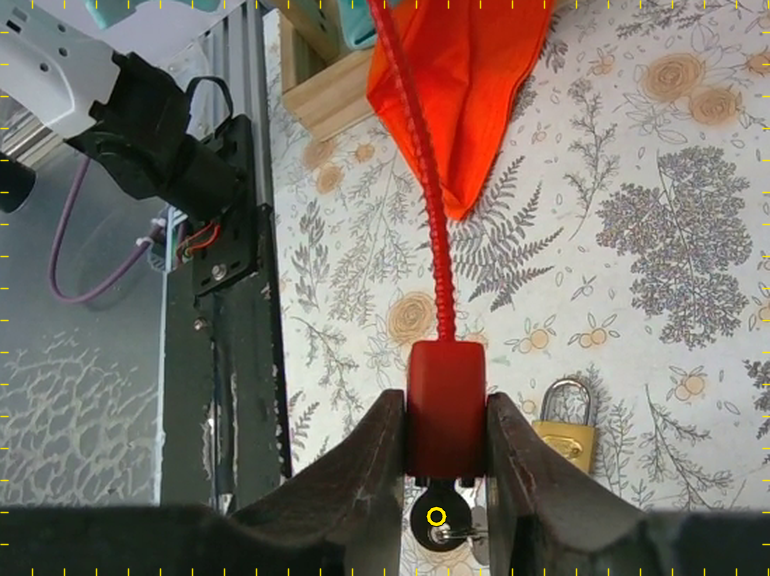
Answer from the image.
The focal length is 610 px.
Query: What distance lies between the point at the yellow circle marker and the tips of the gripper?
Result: Around 0.028 meters, I'd say.
